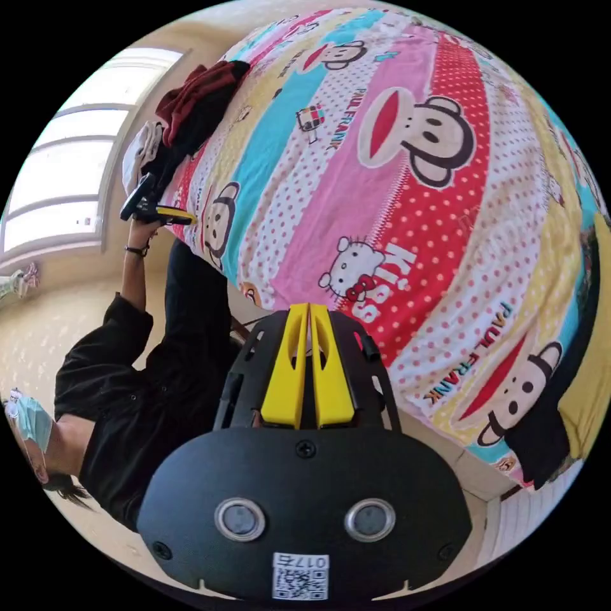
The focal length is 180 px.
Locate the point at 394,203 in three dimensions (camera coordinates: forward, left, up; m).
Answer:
(0.170, -0.102, 0.125)

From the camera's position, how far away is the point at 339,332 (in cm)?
9.5

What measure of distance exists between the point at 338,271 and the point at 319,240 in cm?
5.0

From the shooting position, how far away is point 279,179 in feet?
0.788

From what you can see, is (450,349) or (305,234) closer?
(450,349)

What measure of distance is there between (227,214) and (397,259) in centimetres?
31.5

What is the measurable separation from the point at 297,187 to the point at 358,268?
15.4 centimetres

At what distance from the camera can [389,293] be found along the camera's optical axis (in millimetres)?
186

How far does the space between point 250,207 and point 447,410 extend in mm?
434

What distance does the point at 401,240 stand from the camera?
17.1cm

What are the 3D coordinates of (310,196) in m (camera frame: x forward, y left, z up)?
(0.221, -0.006, 0.160)

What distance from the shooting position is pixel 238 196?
0.283m

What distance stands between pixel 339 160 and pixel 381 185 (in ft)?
0.243

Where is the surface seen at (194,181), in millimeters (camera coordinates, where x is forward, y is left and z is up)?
(355, 307, 356)

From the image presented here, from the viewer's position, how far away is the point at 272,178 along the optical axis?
246 millimetres

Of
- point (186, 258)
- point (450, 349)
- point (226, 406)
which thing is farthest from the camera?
point (186, 258)

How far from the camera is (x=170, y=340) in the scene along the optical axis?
434 mm

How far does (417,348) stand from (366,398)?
0.514ft

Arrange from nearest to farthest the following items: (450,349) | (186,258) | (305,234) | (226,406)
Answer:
(226,406), (450,349), (305,234), (186,258)

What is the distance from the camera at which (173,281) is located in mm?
471

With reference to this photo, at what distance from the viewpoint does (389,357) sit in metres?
0.196

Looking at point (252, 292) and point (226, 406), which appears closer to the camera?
point (226, 406)

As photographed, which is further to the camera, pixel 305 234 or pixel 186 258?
pixel 186 258
